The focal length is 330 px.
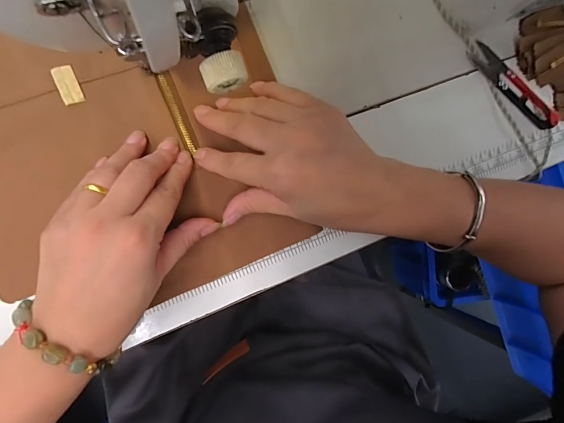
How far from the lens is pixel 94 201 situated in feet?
0.677

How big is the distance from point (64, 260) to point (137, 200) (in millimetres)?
55

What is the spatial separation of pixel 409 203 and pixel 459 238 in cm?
5.0

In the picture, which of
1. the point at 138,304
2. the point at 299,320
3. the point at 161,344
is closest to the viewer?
the point at 138,304

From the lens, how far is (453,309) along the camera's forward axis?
0.857m

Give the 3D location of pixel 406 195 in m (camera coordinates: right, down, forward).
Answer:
(0.085, -0.011, 0.232)

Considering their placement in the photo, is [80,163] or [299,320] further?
[299,320]

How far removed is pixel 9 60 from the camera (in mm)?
234

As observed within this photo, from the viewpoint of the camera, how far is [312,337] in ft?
1.407

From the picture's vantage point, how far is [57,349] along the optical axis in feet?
0.629

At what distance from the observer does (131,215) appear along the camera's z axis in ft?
0.678

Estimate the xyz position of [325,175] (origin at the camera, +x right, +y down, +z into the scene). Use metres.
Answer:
(0.027, -0.022, 0.213)

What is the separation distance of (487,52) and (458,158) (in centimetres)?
10.1

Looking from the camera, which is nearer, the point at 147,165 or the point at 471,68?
the point at 147,165

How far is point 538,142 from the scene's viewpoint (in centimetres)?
32.2

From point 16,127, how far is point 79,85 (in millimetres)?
54

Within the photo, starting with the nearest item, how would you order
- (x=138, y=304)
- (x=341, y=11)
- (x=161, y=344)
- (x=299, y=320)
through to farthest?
(x=138, y=304) < (x=341, y=11) < (x=161, y=344) < (x=299, y=320)

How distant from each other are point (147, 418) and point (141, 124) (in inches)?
13.42

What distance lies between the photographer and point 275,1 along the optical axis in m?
0.273

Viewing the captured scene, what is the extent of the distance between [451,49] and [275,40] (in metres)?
0.163

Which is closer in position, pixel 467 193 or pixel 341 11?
pixel 467 193

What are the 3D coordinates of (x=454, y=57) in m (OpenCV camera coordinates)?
(0.157, -0.141, 0.311)

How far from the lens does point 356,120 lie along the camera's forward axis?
0.294 m
